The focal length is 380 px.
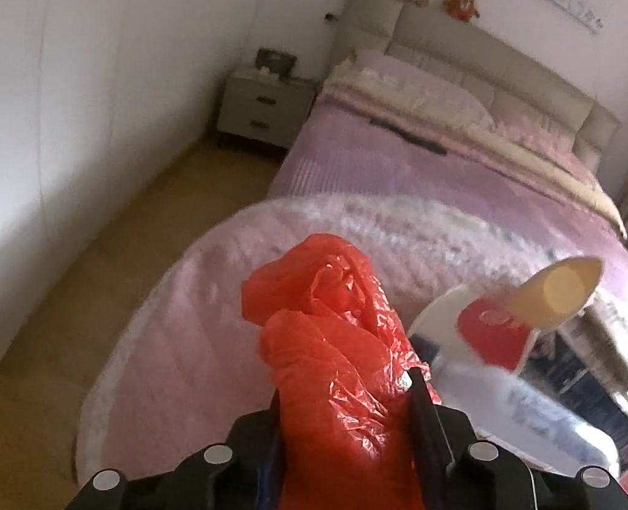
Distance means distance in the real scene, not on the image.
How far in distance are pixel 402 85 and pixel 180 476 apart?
1.703 m

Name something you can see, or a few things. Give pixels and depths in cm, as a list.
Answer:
- crumpled red plastic bag [334, 349]: 10.6 cm
- round pink rug [205, 312]: 22.4 cm
- nightstand [260, 111]: 194.5 cm
- bed [445, 158]: 137.5 cm

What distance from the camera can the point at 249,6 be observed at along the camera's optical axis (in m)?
1.758

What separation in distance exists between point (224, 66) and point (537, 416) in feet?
6.976

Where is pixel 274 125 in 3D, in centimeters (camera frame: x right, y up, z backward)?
(-22.4, 70.5, -197.9)

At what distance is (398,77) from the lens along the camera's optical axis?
1558mm

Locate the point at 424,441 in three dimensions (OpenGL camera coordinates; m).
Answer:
(0.025, -0.043, -0.078)

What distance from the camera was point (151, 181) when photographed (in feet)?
5.075

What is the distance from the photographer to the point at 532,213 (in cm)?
123.3

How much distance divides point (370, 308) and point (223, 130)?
2096mm

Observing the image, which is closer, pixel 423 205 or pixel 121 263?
pixel 423 205

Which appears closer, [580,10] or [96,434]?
[96,434]

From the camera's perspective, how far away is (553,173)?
1519mm

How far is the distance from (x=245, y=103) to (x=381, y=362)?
205.6 cm

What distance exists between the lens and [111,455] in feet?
0.469

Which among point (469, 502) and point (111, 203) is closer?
point (469, 502)

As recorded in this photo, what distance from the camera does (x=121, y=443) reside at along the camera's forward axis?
0.149 m

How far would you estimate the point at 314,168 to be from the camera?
908 millimetres
